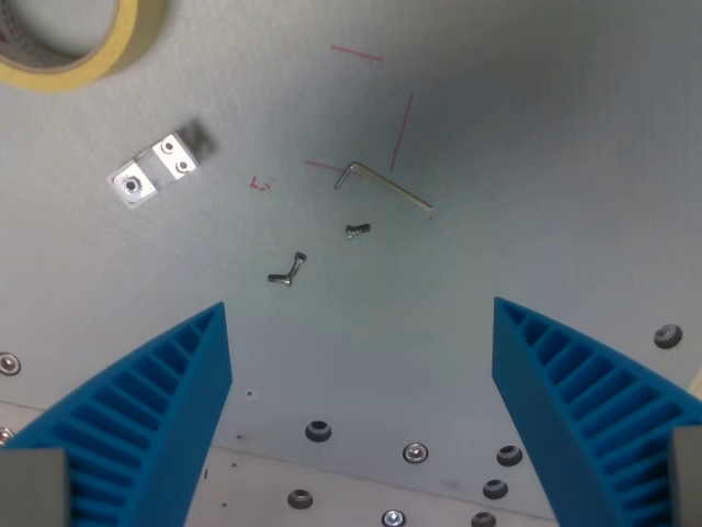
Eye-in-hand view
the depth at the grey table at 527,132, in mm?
306 millimetres, roughly.

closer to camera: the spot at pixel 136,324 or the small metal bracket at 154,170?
Pretty sure it's the small metal bracket at 154,170.

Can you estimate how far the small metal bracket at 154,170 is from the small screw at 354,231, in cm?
Roughly 9.7 centimetres.

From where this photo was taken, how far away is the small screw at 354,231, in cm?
I'd say 32.5 centimetres.

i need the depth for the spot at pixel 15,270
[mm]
Somewhere near 334 millimetres.

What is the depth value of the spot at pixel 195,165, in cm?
Its depth is about 29.6 centimetres.

